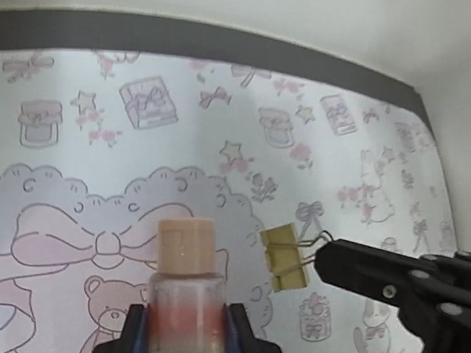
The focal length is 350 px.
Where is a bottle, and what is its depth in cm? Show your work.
Location: (186, 302)
Endpoints: (148, 299), (226, 300)
Size in the image = √((226 − 148)² + (300 − 299)²) = 78 px
Real size ≈ 2.8 cm
Depth = focal length × real size ÷ size in the image = 350 × 2.8 ÷ 78 = 12.6 cm
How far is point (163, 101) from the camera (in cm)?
25.3
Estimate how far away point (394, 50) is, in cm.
31.2
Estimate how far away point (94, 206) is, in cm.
22.1
